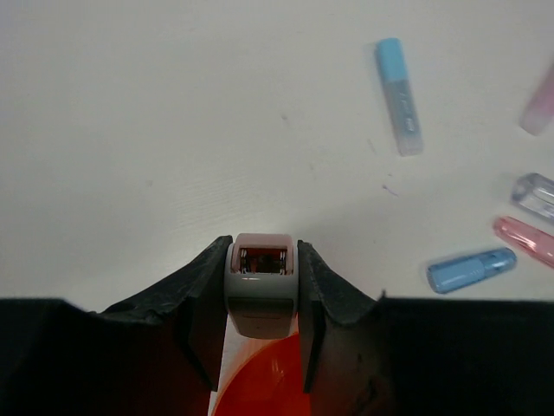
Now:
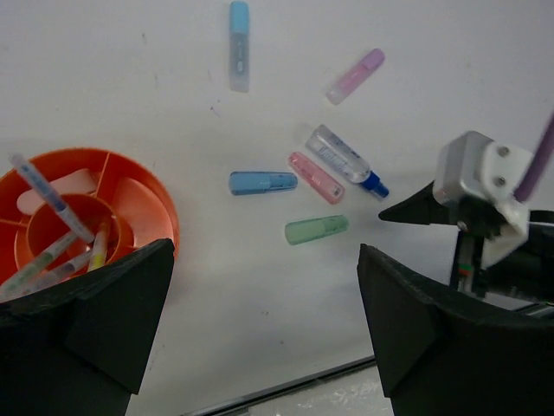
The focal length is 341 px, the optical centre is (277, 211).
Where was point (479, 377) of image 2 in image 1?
on the gripper
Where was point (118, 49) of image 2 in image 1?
[263, 145]
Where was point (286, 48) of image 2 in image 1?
[455, 78]
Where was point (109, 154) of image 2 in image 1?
hidden
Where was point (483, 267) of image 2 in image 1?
out of view
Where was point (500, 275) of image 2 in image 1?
out of view
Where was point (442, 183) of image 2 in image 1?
out of view
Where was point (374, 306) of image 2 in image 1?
on the gripper
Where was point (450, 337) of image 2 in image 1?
on the gripper
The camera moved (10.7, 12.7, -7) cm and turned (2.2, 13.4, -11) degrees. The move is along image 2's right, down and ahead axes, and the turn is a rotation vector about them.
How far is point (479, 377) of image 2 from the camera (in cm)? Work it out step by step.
Match in image 1: it moves with the camera, so can't triangulate
Depth by eye ~ 6.1 cm
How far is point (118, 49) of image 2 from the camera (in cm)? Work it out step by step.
Match in image 1: (263, 145)
Lens distortion: small
With the camera's turn undone = (263, 145) rotated by (-2.2, -13.4, 11) degrees = (194, 147)
Parallax in y = 147 - 49 = 98 px
Pixels from centre = 147 - 211 = -64 px
Depth = (focal length * move down - pixels from centre * move ahead) / parallax = (341 * 12.7 - (-64) * (-7)) / 98 = (4330.7 - 448) / 98 = 3882.7 / 98 = 39.6 cm
